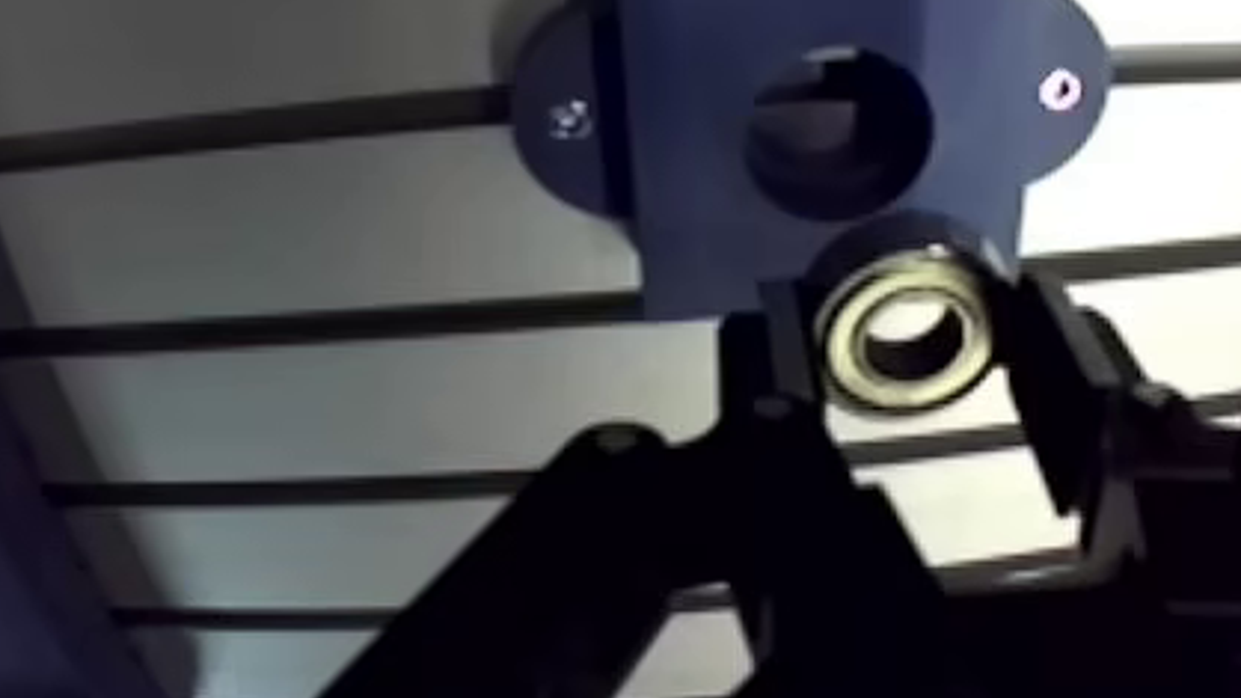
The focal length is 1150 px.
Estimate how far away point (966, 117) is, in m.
0.203
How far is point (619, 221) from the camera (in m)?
0.236
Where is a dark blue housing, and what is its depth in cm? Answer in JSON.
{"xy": [782, 43], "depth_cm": 19.4}
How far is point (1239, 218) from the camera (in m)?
0.251
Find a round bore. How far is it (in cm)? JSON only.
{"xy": [832, 132], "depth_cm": 22.7}
